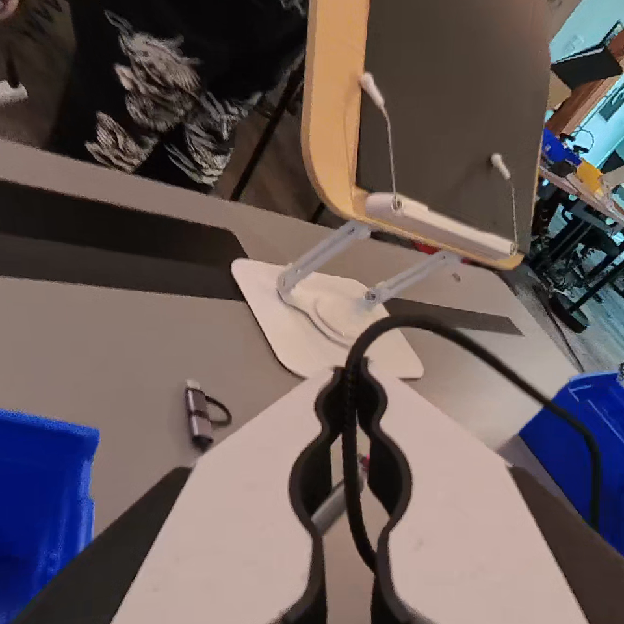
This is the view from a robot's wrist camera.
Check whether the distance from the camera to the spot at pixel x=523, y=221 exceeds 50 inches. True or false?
false
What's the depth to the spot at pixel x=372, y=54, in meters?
0.449 meters
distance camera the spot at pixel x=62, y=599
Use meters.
0.067 meters
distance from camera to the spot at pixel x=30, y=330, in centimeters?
38.9 centimeters
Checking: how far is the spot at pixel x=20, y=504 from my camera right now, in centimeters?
24.2 centimeters
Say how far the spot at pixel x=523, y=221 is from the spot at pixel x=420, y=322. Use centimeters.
40.4 centimeters
